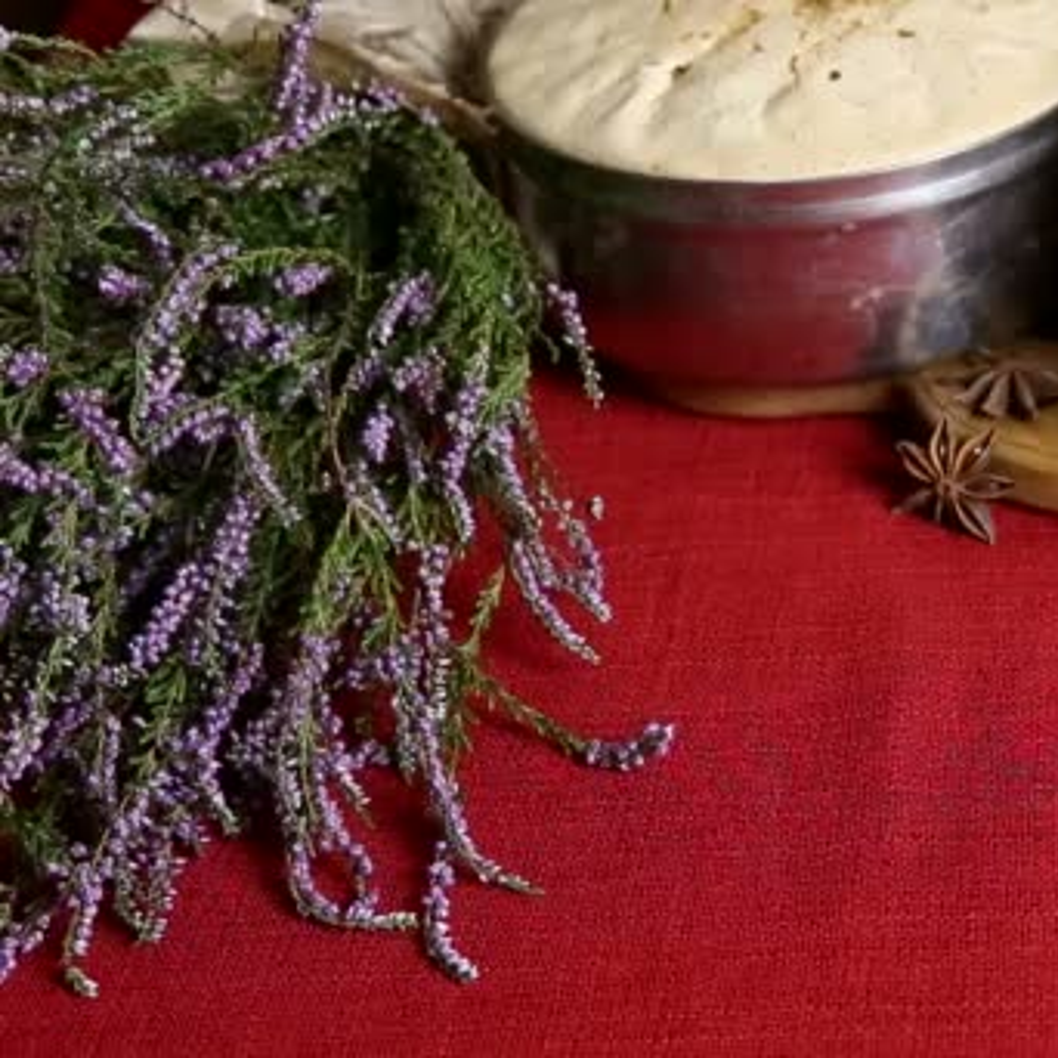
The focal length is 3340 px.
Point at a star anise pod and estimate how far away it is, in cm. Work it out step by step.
Location: (954, 481)
Opposite edges: (929, 437), (991, 542)
Size in the image = √((991 − 929)² + (542 − 437)²) = 122 px
True size ≈ 3.1 cm
Depth = focal length × true size / size in the image = 3340 × 3.1 / 122 = 84.9 cm
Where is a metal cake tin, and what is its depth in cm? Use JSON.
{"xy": [827, 252], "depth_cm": 86.2}
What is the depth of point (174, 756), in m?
0.760
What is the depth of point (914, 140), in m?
0.854
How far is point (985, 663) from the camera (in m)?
0.816
